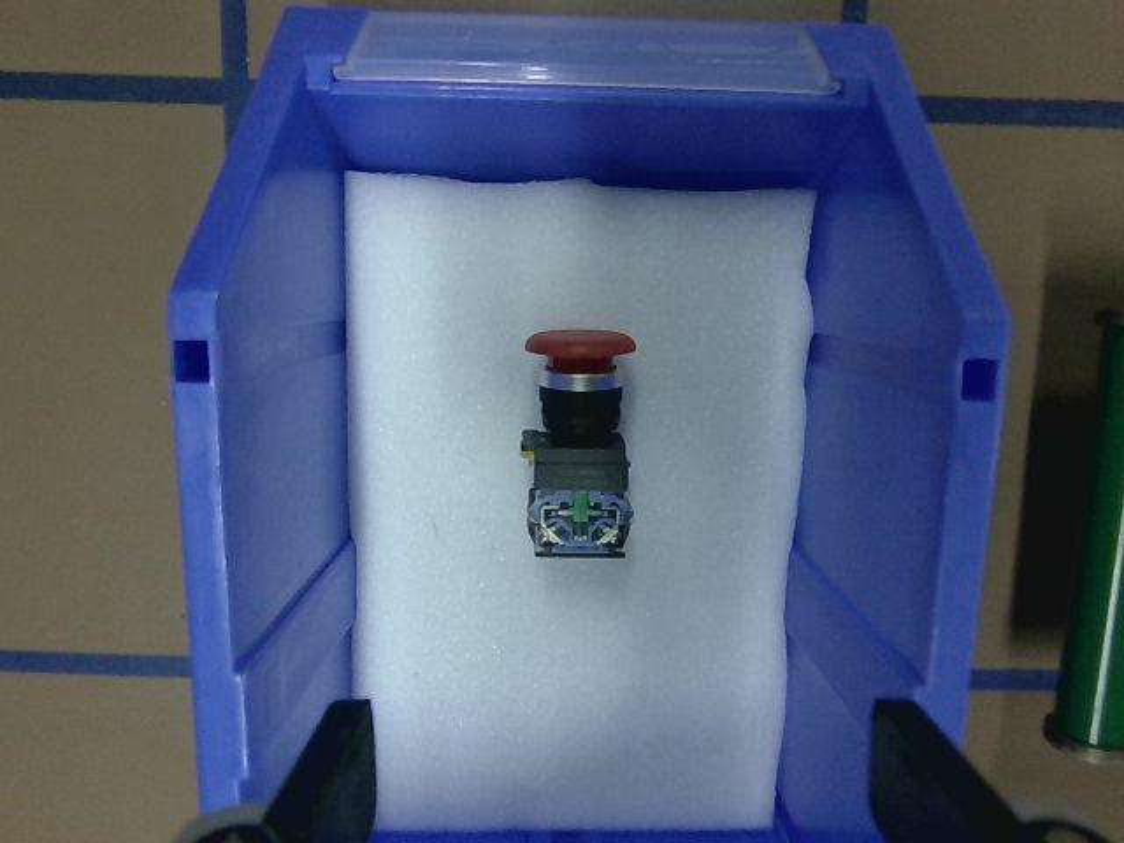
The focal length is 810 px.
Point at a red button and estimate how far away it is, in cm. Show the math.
Location: (580, 352)
Endpoints: (531, 352), (631, 352)
Span in the image = 631 - 531 = 100 px
True span ~ 3.3 cm
Distance from the camera = focal length * true span / span in the image = 810 * 3.3 / 100 = 26.7 cm
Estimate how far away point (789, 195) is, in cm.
29.2
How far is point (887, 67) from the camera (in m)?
0.254
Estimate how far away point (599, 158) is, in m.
0.282
